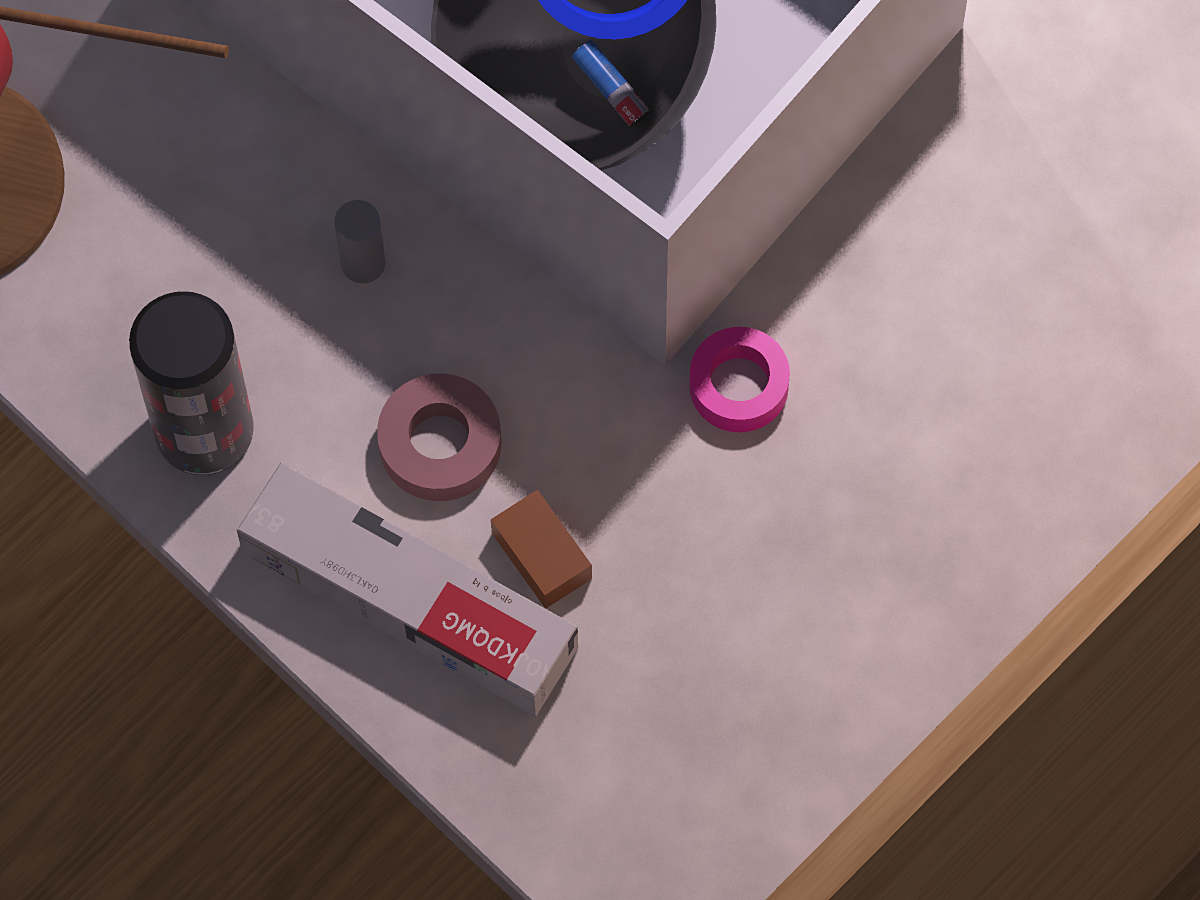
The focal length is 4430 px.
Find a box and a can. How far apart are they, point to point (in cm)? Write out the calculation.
Box: pixel (408, 589), depth ~ 229.4 cm
Can: pixel (192, 382), depth ~ 223.3 cm
Offset across the image ~ 15.0 cm
Depth offset = 229.4 - 223.3 = 6.1 cm
Straight-line distance = sqrt(offset across the image**2 + depth offset**2) = sqrt(15.0**2 + 6.1**2) = 16.2 cm
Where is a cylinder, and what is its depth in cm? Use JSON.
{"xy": [360, 241], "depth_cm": 234.2}
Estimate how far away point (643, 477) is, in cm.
235.4
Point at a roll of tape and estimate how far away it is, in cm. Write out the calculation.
Position in the image: (752, 351)
Opposite edges: (739, 327), (739, 431)
Apparent size = 431 - 327 = 104 px
True size ~ 5.6 cm
Depth = focal length * true size / apparent size = 4430 * 5.6 / 104 = 238.5 cm
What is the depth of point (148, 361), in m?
2.235
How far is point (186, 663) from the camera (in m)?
3.097
